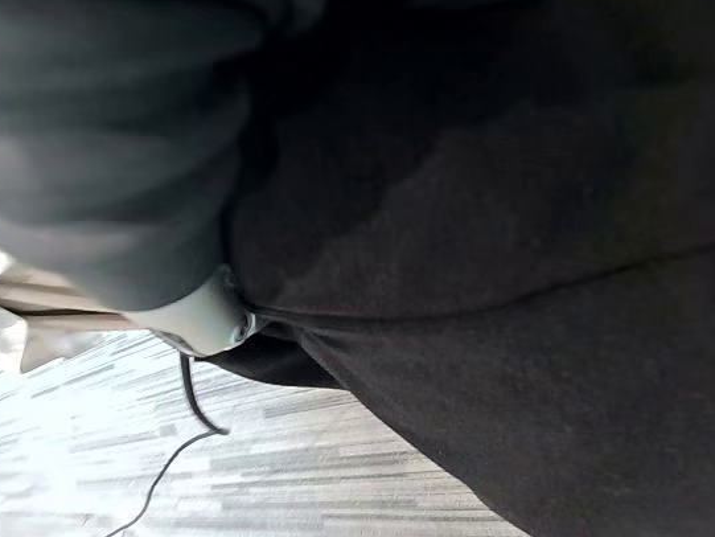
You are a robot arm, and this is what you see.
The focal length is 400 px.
Q: What depth does the camera see the spot at pixel <553, 246> at (inches)? A rough figure will do. Tell me briefly.
A: The camera is separated from the spot at pixel <553, 246> by 3 in.
Q: Where in the image can you see a black cloth?
A: <512, 233>
